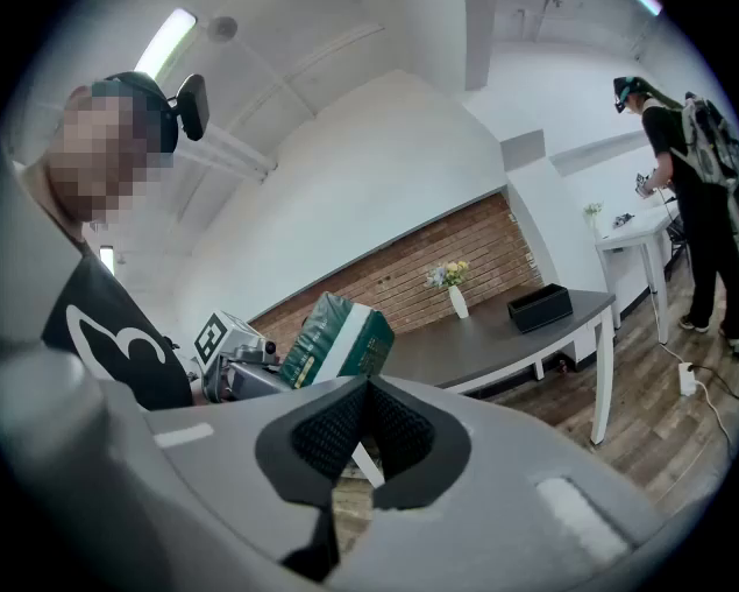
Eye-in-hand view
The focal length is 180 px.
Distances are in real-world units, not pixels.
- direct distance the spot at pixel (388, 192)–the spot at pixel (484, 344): 1.080 m
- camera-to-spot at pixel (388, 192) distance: 1.102 m
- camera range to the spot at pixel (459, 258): 1.129 m
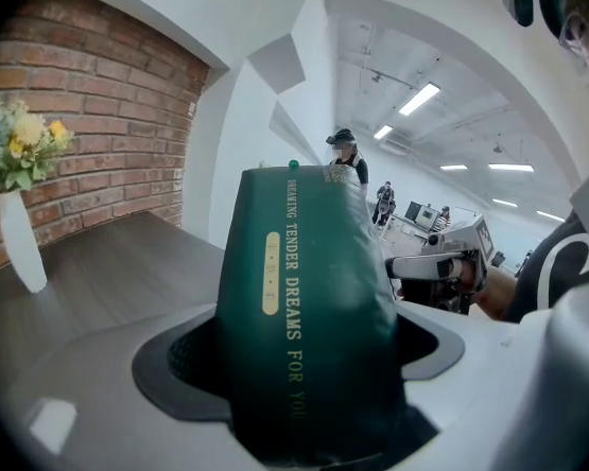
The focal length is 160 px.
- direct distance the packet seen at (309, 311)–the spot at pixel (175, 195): 0.865 m
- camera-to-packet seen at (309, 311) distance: 0.075 m
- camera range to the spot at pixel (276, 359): 0.065 m
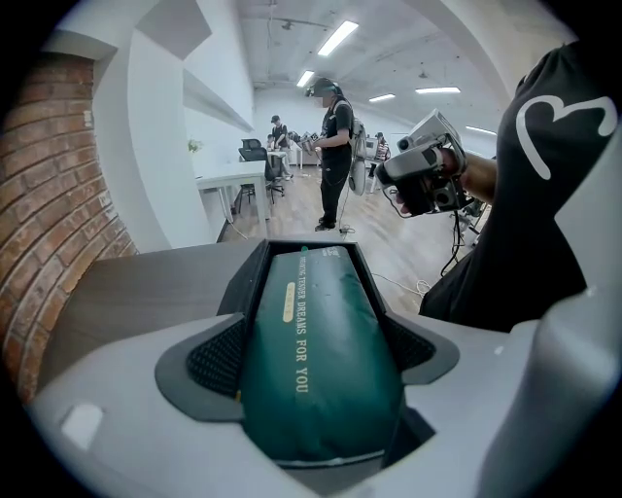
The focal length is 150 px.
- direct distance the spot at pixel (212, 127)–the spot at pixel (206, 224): 1.301 m
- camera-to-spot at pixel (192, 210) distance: 0.652 m
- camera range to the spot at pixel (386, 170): 0.151 m
